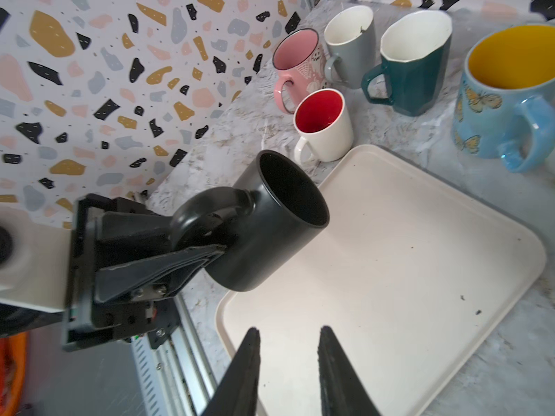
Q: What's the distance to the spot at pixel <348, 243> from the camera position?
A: 34.4 cm
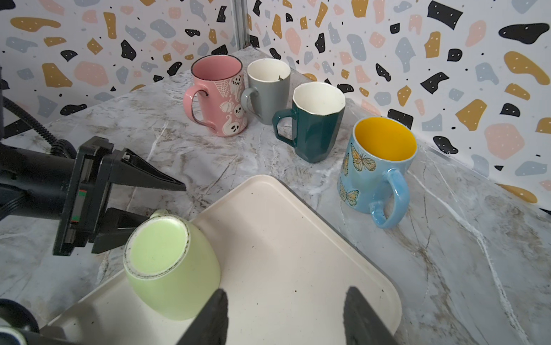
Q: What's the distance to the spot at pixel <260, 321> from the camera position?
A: 28.2 cm
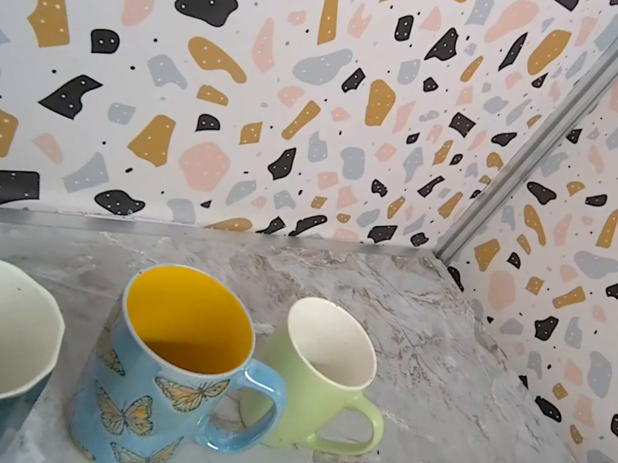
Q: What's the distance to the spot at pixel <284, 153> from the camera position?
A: 61.7 cm
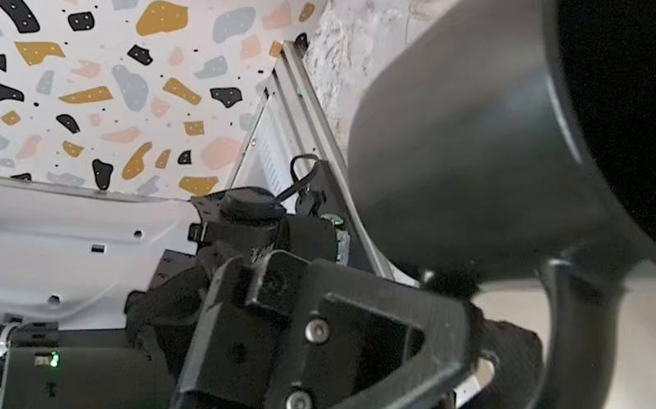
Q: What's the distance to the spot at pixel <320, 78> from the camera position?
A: 62.6 cm
